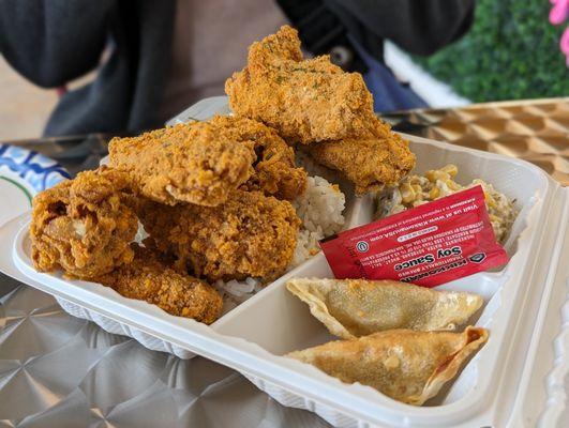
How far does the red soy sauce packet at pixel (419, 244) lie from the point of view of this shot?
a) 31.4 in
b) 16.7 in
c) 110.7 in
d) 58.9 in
b
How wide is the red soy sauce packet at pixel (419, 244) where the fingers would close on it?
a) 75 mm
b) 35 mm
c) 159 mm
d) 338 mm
b
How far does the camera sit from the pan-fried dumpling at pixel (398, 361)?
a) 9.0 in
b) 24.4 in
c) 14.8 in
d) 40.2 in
c
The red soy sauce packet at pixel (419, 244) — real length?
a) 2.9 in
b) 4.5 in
a
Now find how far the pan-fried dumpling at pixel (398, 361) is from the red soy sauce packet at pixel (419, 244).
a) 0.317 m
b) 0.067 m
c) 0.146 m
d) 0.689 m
b
